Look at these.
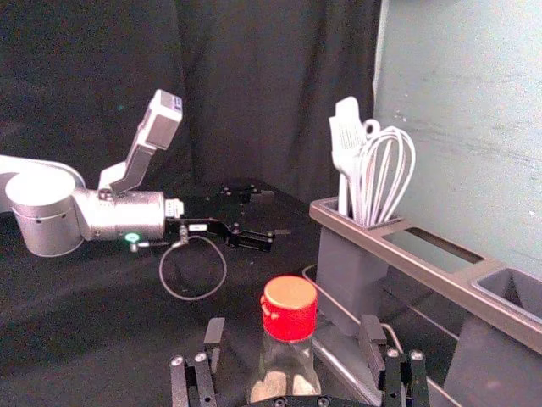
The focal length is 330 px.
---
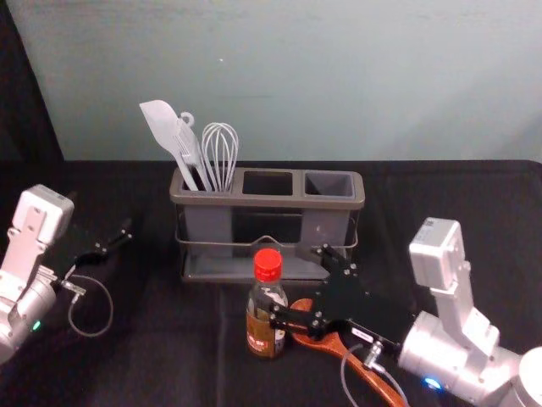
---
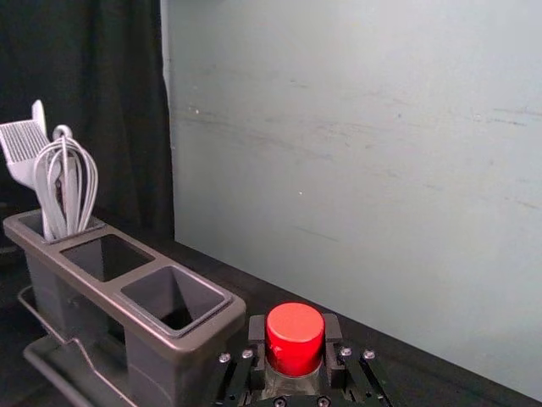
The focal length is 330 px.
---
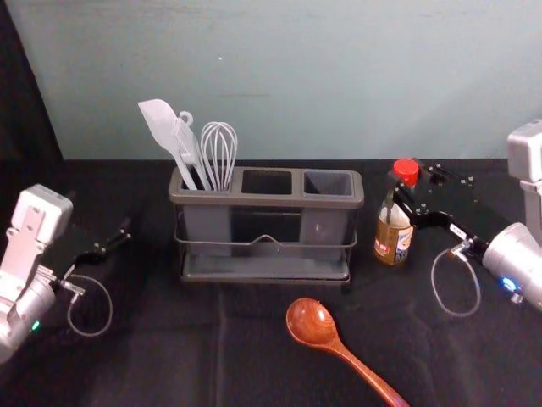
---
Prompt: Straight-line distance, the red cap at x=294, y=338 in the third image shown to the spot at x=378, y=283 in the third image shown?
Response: 680 mm

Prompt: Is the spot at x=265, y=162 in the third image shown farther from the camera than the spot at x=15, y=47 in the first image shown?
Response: Yep

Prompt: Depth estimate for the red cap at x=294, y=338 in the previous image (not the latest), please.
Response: 138 mm

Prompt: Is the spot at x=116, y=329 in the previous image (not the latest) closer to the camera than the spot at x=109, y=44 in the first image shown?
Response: Yep

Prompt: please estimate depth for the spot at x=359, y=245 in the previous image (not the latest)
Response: 759 mm

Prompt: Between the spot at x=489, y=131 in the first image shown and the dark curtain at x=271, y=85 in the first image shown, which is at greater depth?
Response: The dark curtain at x=271, y=85 in the first image shown

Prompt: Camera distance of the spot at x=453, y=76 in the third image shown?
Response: 574 mm

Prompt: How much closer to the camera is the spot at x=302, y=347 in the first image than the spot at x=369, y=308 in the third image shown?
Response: 618 mm

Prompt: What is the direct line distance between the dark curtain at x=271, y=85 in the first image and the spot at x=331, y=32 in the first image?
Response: 195 mm

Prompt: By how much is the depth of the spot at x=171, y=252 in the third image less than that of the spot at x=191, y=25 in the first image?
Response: 137 mm

